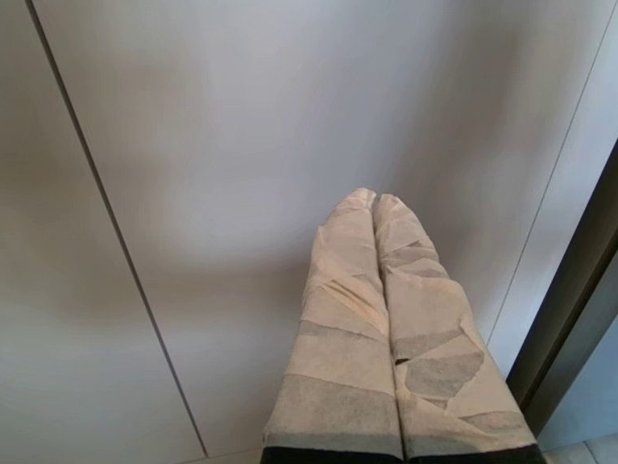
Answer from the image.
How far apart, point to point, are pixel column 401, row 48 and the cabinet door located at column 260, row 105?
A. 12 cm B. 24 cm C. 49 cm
A
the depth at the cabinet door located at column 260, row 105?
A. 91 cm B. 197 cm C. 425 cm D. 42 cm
D
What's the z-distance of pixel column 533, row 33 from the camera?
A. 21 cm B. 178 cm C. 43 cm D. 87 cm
C
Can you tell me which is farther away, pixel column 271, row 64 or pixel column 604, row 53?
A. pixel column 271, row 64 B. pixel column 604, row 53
B
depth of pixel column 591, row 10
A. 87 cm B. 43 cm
B
